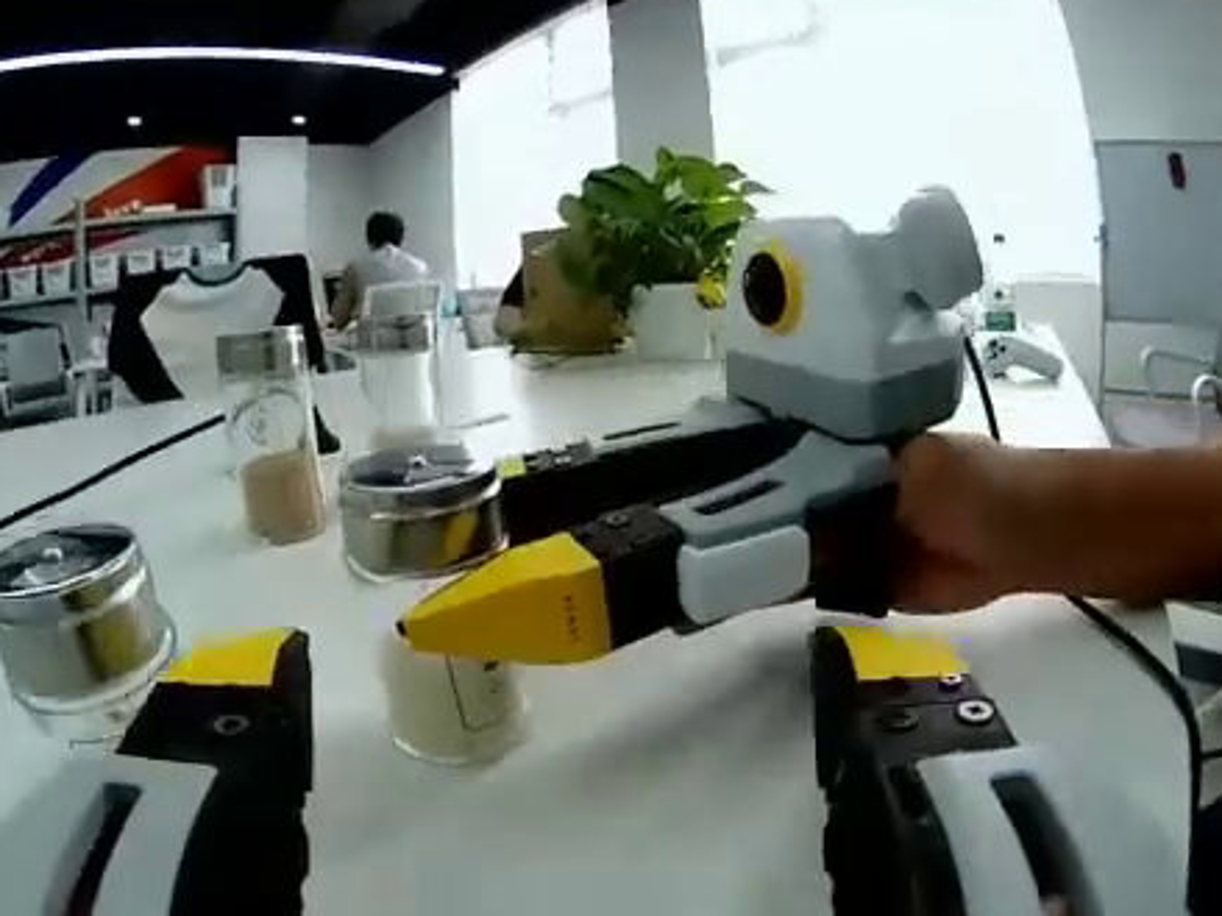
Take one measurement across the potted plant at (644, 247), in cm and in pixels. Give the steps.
Physical size ≈ 29.3 cm
Edge pixels: (622, 313), (676, 154)
Size in the image = sqrt((676 - 622)^2 + (313 - 154)^2) = 168 px
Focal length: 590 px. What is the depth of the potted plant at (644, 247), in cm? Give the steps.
Distance = focal length * physical size / size in the image = 590 * 29.3 / 168 = 102.9 cm
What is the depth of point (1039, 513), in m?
0.139
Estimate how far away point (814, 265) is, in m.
0.152
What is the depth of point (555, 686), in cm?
18.4
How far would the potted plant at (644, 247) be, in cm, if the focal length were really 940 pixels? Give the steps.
Distance = focal length * physical size / size in the image = 940 * 29.3 / 168 = 163.9 cm
